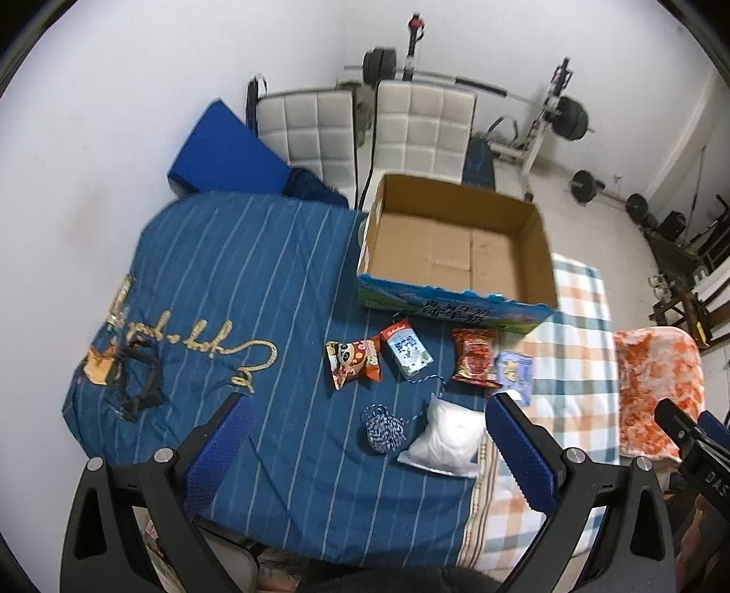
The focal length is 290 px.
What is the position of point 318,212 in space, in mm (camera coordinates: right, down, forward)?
(-105, -191, 623)

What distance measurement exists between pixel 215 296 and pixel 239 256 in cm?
10.2

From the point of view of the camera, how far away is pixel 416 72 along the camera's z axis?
1398mm

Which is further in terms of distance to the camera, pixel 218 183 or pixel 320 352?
pixel 218 183

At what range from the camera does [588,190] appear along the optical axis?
5.422 feet

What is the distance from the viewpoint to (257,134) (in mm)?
853

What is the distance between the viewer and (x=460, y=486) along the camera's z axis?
0.36 m

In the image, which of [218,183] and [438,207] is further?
[218,183]

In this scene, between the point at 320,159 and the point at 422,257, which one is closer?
the point at 422,257

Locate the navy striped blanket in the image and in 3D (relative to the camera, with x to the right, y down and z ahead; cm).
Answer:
(254,293), at (-21.2, -0.8, 52.0)

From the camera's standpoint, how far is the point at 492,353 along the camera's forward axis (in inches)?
17.74

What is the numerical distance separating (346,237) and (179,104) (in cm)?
61.8

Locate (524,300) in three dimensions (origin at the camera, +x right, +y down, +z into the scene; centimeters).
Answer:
(31.6, 0.5, 50.5)

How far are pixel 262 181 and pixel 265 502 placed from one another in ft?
2.98

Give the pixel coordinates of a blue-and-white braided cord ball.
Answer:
(383, 427)

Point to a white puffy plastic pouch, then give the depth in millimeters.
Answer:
(447, 437), 348 millimeters

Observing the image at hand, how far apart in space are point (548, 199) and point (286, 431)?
2.32 metres

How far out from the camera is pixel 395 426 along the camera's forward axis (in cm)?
39.9

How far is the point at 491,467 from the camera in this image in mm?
369

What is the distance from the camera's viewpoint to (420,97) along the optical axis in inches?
33.39
